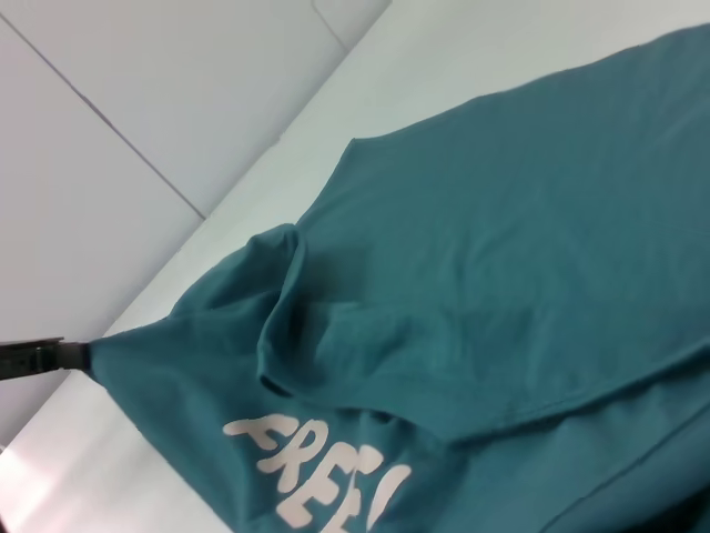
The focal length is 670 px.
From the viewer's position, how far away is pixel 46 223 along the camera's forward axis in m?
0.884

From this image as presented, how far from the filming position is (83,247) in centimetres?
91.4

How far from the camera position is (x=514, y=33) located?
69.0cm

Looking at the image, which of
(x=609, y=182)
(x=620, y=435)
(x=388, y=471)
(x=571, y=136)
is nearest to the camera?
(x=620, y=435)

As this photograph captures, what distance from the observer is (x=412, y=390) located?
38.0cm

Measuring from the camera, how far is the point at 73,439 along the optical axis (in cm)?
70.2

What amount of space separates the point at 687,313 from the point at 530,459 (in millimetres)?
94

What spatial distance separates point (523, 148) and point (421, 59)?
38.2 cm

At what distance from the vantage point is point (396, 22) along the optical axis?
104.6 cm

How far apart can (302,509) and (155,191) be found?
70.4 centimetres

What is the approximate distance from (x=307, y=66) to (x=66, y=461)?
2.315 feet

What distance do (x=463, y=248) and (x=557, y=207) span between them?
68 millimetres

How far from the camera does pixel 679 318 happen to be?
0.301 meters

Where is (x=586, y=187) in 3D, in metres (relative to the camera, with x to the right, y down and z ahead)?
(0.138, -0.051, 0.415)

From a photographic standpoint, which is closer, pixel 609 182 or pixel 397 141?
pixel 609 182

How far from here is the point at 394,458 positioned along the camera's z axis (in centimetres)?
34.4

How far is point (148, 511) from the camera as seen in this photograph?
19.64 inches

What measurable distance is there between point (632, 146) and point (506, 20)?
0.371m

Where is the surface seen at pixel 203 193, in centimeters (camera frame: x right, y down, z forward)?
(-23.7, -11.4, 101.0)

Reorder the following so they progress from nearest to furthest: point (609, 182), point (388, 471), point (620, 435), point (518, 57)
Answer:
point (620, 435) < point (388, 471) < point (609, 182) < point (518, 57)

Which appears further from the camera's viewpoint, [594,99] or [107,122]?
[107,122]

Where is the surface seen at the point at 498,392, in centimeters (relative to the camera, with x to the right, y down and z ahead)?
(6.9, 6.1, 33.7)

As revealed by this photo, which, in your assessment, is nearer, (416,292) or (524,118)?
(416,292)
